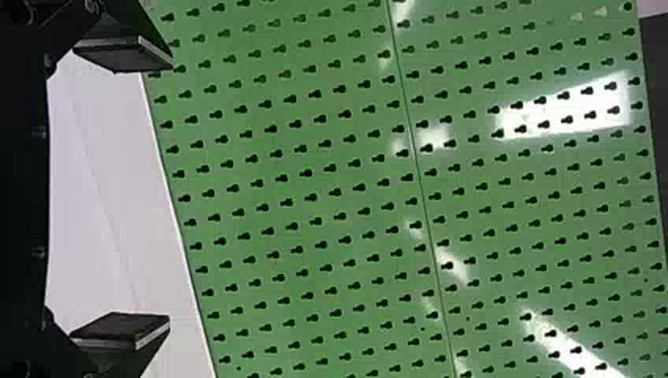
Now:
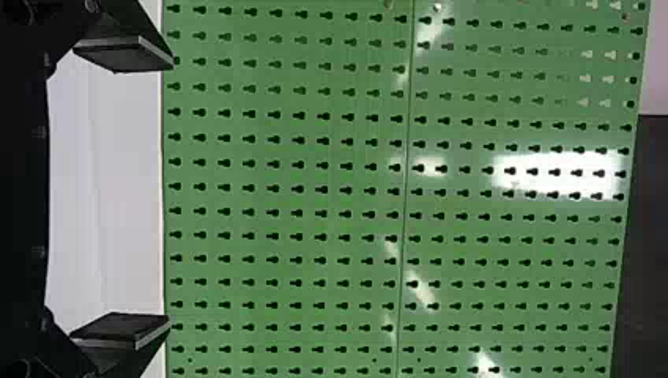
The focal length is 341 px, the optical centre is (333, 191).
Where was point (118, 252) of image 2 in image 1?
[144, 274]
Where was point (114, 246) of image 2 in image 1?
[137, 268]
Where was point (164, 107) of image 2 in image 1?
[156, 123]
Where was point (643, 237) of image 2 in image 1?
out of view
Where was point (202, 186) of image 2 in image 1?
[211, 193]
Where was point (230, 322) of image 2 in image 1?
[270, 321]
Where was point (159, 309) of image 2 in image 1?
[197, 324]
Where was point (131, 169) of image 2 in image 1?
[137, 189]
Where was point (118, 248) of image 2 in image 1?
[143, 269]
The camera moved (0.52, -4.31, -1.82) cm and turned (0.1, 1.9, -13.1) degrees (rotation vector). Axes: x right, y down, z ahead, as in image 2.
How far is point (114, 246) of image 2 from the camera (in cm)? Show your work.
Match in image 1: (137, 268)
Lens distortion: small
With the camera's turn undone = (137, 268) rotated by (-0.1, -1.9, 13.1) degrees = (109, 222)
Parallax in y = 222 − 246 = -24 px
Pixels from centre = 222 − 191 = 31 px
Depth = (focal length × move down − pixels from centre × move ahead) ÷ parallax = (341 × (-4.31) − 31 × (-1.82)) ÷ (-24) = (-1469.71 − (-56.42)) ÷ (-24) = -1413.29 ÷ (-24) = 58.9 cm
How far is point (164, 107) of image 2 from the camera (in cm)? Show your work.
Match in image 1: (156, 123)
Lens distortion: small
With the camera's turn undone = (156, 123) rotated by (-0.1, -1.9, 13.1) degrees = (162, 82)
Parallax in y = 82 − 107 = -25 px
Pixels from centre = 82 − 191 = -109 px
Depth = (focal length × move down − pixels from centre × move ahead) ÷ parallax = (341 × (-4.31) − (-109) × (-1.82)) ÷ (-25) = (-1469.71 − 198.38) ÷ (-25) = -1668.09 ÷ (-25) = 66.7 cm
